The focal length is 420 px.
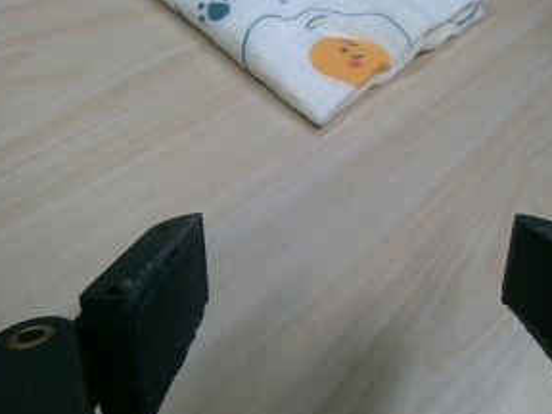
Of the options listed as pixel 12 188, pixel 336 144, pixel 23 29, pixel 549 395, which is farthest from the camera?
pixel 23 29

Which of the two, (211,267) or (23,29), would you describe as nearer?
(211,267)

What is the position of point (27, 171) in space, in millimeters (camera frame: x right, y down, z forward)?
(-83, -12, 150)

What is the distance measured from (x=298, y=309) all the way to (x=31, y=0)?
0.183 meters

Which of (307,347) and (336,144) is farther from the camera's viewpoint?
(336,144)

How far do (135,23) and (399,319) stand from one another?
171 millimetres

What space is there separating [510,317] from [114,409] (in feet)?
0.401

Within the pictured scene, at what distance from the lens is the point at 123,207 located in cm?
14.4

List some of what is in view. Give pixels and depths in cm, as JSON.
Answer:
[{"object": "folded cloth", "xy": [326, 35], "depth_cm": 18.7}]

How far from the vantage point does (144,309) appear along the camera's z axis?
0.069 m

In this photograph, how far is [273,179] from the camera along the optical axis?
155 mm

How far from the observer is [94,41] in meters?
0.188

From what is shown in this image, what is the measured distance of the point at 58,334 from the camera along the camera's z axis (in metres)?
0.066

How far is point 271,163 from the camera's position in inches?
6.26

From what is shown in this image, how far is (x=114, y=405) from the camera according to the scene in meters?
0.069

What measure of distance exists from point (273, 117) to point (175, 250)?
10.2cm

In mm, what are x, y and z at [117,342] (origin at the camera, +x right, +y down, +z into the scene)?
(-24, 21, 66)

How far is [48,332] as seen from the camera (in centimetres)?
6.6
